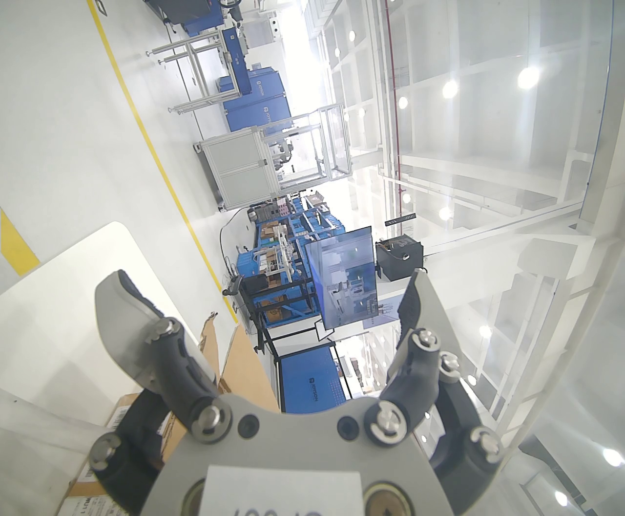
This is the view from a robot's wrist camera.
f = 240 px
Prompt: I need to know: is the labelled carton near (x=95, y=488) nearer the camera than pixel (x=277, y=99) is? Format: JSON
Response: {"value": true}

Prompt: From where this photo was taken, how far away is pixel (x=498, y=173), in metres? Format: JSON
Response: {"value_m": 3.957}

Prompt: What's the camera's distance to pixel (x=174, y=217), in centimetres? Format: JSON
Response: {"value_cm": 192.5}

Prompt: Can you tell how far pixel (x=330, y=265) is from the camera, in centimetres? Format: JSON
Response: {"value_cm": 285.6}

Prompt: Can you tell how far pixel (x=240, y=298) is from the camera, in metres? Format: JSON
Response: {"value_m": 3.104}

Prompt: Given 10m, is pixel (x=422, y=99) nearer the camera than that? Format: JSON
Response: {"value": true}

